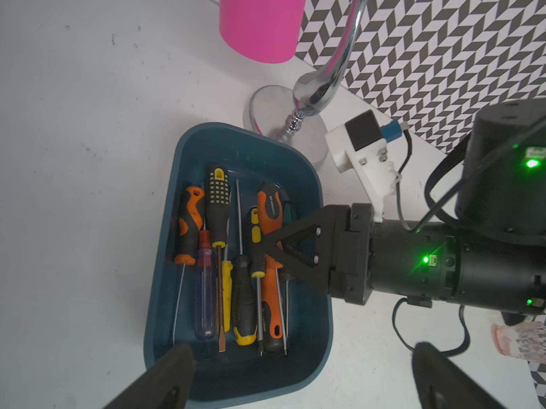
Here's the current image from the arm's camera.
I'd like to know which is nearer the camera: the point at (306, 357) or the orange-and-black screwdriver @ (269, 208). point at (306, 357)
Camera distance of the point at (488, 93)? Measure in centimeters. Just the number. 51.3
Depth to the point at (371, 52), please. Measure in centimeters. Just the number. 47.7
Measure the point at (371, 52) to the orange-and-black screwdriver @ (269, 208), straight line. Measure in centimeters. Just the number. 41.6
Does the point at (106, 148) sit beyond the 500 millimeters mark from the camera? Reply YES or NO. NO
